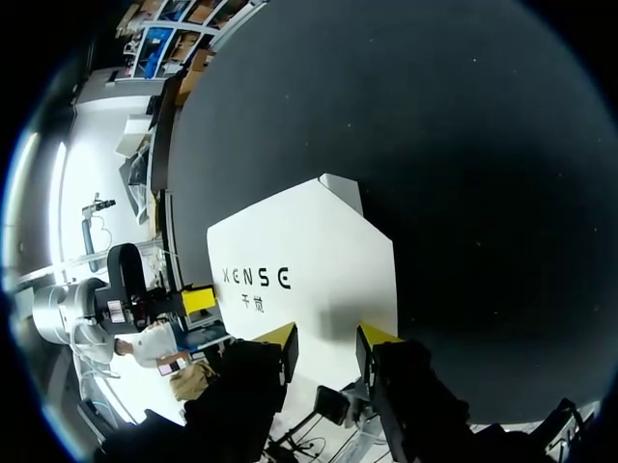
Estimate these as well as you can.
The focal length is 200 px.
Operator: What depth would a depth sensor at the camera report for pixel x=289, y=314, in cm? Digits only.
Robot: 14.2
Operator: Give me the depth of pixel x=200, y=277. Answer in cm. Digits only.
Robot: 41.2
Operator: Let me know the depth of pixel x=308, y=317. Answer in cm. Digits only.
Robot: 13.3
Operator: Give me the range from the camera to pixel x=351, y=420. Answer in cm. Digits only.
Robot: 82.0
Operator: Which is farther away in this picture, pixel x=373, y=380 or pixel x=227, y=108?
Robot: pixel x=227, y=108
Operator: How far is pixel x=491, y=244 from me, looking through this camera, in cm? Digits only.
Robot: 9.1
